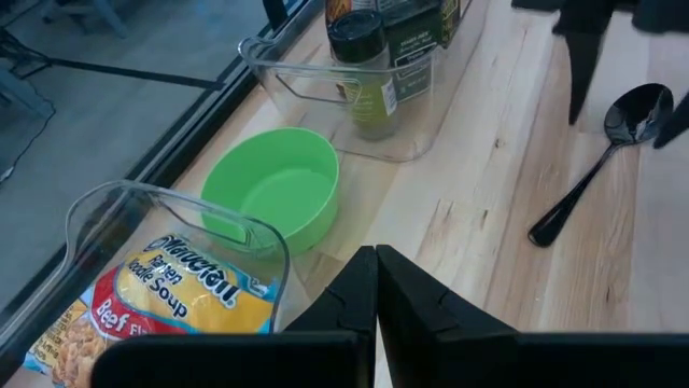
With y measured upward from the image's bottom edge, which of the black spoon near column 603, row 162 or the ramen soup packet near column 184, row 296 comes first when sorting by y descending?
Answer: The black spoon.
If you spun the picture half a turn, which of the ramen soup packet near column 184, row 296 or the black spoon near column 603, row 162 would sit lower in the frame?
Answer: The black spoon.
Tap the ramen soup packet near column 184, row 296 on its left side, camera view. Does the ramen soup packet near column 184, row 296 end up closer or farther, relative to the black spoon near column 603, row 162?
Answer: Closer.
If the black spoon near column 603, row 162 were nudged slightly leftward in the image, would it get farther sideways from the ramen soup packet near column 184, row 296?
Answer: No.
